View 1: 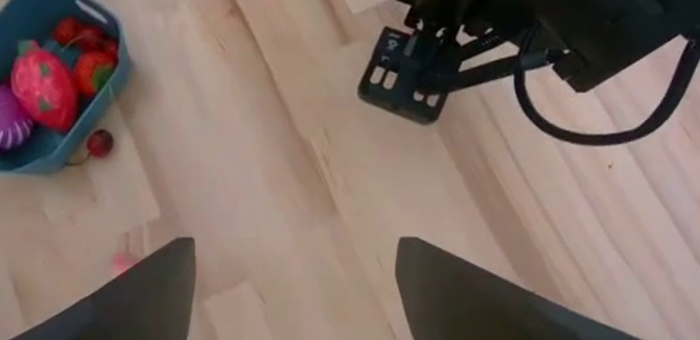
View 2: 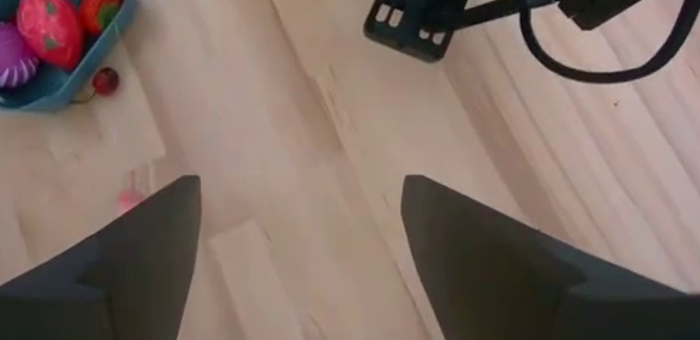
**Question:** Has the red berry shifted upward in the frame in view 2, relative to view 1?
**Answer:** Yes

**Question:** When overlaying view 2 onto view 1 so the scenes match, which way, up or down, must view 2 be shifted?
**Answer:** Down

